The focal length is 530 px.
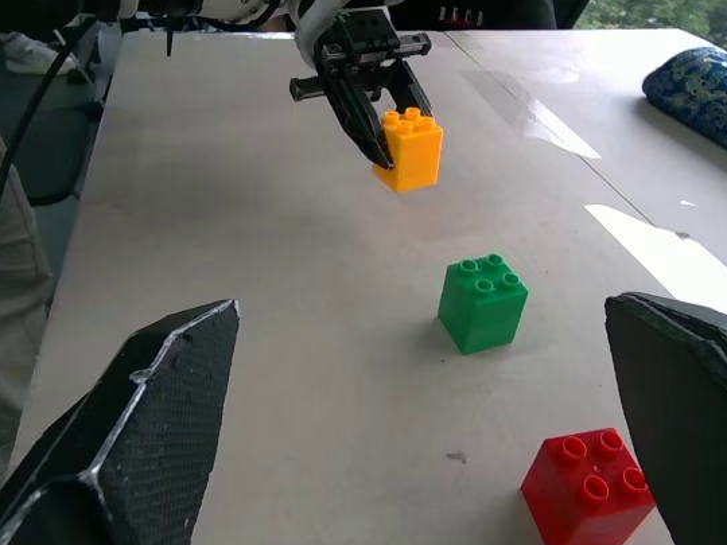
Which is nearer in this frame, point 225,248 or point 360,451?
point 360,451

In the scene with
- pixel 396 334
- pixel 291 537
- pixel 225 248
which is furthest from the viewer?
pixel 225 248

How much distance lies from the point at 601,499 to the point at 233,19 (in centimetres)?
34.6

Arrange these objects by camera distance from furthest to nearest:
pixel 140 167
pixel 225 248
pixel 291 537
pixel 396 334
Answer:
pixel 140 167
pixel 225 248
pixel 396 334
pixel 291 537

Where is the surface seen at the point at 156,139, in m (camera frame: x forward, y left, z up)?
(0.414, 0.160, 0.104)

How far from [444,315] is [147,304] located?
15.8 cm

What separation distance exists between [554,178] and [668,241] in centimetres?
9.5

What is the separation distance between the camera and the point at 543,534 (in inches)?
7.97

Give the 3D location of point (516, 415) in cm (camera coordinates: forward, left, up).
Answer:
(24.5, -7.1, -6.6)

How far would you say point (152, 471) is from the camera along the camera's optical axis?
2.68 inches

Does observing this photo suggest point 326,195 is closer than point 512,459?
No

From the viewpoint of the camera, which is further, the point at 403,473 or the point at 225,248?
the point at 225,248

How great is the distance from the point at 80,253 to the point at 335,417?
186 mm

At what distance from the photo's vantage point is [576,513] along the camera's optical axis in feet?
0.588

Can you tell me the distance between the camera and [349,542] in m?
0.200

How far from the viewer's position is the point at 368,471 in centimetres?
22.2

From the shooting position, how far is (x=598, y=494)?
0.179 meters

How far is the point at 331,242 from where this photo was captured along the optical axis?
32.9cm

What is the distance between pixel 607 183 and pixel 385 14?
0.214 metres

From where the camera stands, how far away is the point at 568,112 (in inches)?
19.68

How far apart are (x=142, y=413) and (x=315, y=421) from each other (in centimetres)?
17.9

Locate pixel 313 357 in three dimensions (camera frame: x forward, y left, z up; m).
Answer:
(0.265, 0.024, -0.042)

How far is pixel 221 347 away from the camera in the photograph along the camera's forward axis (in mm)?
93
